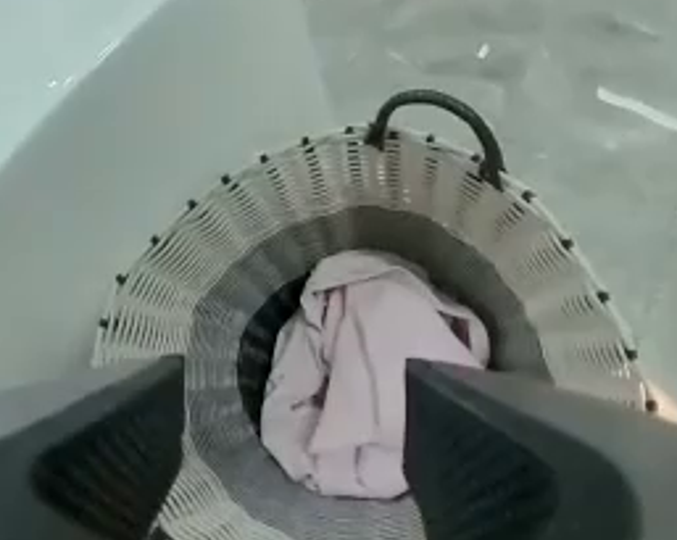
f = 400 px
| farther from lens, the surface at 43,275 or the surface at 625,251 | surface at 625,251 |
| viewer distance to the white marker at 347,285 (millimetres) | Not in the image |
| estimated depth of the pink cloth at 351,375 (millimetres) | 469 |
